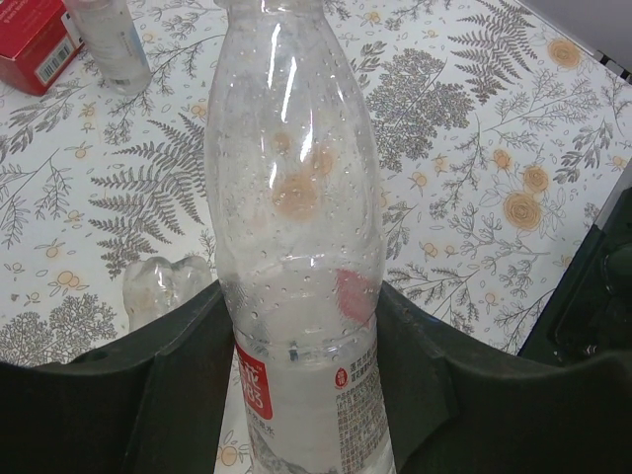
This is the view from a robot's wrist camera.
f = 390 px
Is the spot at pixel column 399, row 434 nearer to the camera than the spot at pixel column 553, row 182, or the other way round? spot at pixel column 399, row 434
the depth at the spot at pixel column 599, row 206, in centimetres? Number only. 38.5
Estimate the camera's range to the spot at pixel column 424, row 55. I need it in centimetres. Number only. 41.0
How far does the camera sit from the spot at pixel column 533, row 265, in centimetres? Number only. 35.6
